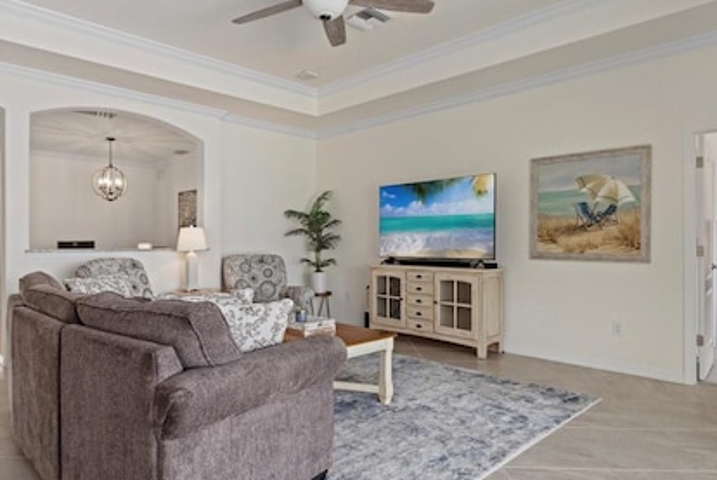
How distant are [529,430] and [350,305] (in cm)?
371

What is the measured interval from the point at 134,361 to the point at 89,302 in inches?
22.4

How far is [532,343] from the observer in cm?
503

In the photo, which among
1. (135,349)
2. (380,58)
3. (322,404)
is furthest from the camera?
(380,58)

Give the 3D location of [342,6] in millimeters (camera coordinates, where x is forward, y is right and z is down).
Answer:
(3047, -114, -1401)

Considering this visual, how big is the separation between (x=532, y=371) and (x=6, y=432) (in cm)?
399

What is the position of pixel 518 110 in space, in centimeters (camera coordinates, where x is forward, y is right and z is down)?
(509, 153, -126)

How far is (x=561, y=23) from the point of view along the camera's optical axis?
407 cm

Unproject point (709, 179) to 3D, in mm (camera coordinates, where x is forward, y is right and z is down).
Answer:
(4552, 2929, -504)

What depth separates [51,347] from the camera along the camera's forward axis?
81.8 inches

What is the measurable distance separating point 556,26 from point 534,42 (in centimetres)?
19

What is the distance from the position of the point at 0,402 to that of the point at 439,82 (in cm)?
451

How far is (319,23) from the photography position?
411 cm

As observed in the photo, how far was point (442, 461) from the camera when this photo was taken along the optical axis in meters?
2.64

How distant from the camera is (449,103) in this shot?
18.2 feet

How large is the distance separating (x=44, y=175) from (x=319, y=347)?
777cm

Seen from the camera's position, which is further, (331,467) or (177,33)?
(177,33)

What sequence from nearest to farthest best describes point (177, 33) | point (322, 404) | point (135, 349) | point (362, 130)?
point (135, 349) → point (322, 404) → point (177, 33) → point (362, 130)

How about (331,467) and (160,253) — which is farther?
(160,253)

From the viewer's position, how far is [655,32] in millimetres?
3921

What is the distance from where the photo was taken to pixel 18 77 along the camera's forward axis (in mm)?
4071

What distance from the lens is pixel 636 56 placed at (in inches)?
172

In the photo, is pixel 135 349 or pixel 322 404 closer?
pixel 135 349
